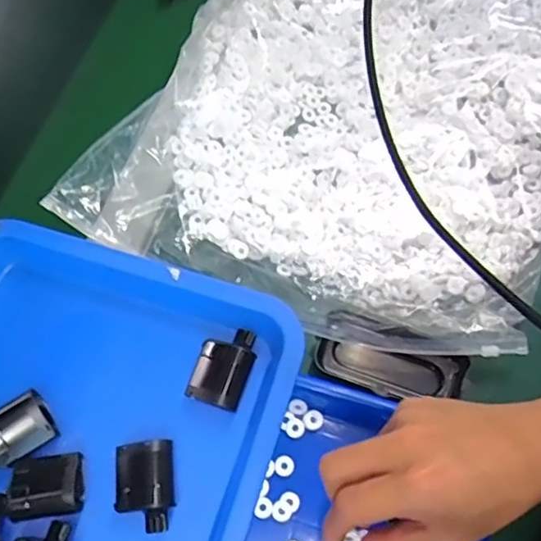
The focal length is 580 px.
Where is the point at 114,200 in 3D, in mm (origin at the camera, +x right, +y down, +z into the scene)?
(-130, -58, 486)

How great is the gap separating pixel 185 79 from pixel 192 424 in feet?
0.908

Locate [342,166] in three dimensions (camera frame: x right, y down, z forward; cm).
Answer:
(6.1, -8.8, 49.3)

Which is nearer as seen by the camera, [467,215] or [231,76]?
[467,215]

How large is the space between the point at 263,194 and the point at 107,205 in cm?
12.9

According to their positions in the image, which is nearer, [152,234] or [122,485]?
[122,485]

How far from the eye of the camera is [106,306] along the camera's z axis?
0.435 metres

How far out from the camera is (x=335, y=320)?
43.0cm

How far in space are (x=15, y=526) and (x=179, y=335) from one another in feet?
0.525

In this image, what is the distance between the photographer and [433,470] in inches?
11.26

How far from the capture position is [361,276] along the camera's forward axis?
0.457 meters

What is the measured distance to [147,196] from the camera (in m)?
0.491

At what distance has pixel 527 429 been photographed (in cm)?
31.3

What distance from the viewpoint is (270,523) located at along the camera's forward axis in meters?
0.397

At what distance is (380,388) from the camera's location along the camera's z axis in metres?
0.430

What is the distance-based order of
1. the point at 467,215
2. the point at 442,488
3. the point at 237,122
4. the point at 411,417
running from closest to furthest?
1. the point at 442,488
2. the point at 411,417
3. the point at 467,215
4. the point at 237,122

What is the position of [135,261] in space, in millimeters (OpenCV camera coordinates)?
(-96, -6, 417)

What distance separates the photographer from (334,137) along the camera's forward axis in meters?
0.520

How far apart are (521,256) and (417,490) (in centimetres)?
24.9

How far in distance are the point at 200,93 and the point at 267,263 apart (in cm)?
18.0

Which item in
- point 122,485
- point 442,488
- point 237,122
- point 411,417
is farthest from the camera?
point 237,122

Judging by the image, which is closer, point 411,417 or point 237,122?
point 411,417

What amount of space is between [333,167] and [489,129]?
0.471 feet
